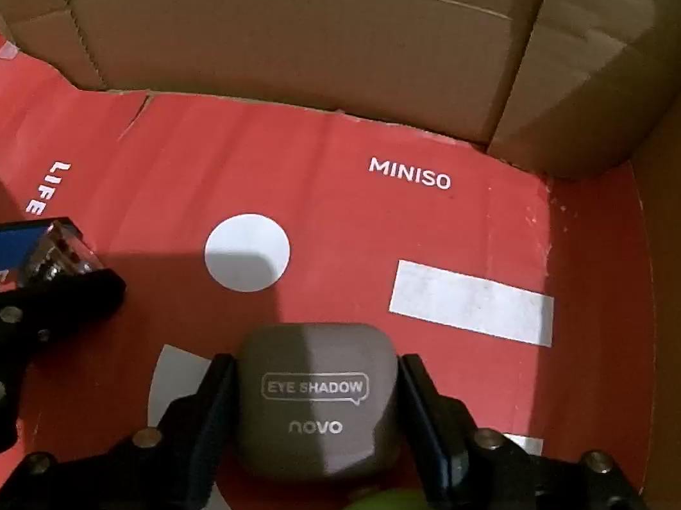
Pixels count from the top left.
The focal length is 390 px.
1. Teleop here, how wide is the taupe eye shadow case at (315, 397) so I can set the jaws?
4.4cm
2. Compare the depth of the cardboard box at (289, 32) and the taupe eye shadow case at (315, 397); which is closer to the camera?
the taupe eye shadow case
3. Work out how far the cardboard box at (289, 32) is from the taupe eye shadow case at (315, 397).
13.5cm
